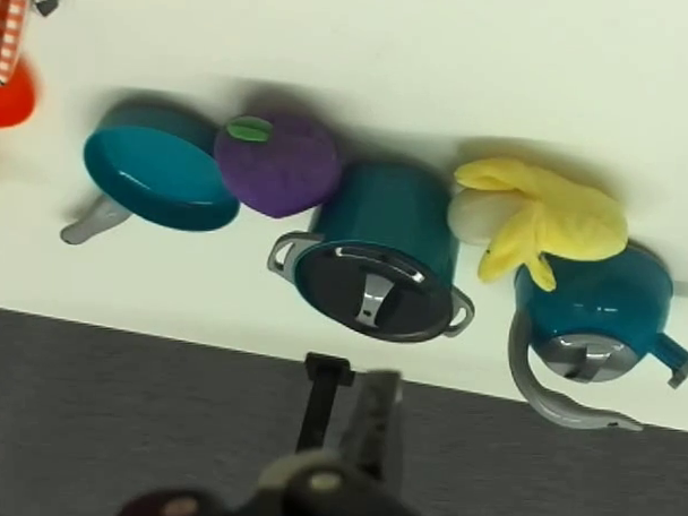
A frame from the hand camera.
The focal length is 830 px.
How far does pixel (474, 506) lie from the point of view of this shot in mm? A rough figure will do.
That's 1178 mm.
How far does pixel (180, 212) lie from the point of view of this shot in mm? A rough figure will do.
That's 668 mm.
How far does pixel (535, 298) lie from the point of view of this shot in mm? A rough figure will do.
That's 592 mm.
